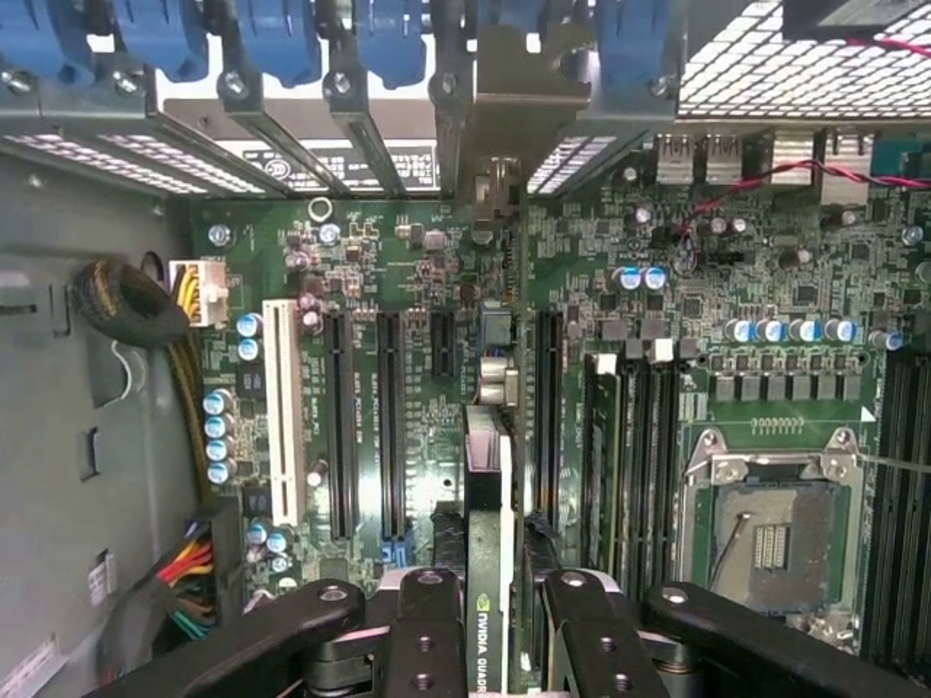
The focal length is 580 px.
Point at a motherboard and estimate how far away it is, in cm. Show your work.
Pixel: (684, 378)
Opposite edges: (205, 389), (880, 420)
Size in the image = √((880 − 205)² + (420 − 389)²) = 676 px
Real size ≈ 27.4 cm
Depth = focal length × real size ÷ size in the image = 580 × 27.4 ÷ 676 = 23.5 cm
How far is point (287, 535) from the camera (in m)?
0.229
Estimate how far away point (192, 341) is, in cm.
21.6
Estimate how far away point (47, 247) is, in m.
0.149
